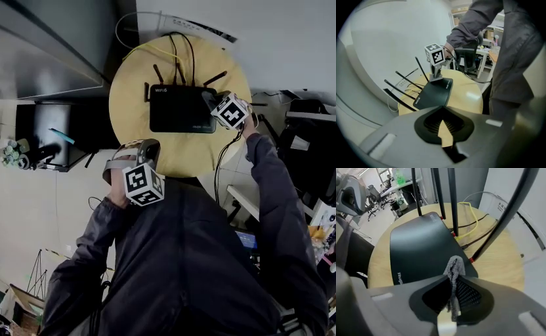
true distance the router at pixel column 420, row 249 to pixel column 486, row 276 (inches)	7
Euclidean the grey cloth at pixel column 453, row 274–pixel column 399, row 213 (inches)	35
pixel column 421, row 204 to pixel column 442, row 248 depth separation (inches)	23
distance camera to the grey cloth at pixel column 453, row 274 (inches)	4
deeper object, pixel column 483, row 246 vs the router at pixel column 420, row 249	router at pixel column 420, row 249
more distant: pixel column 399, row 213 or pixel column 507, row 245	pixel column 399, row 213
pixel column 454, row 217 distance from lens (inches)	5
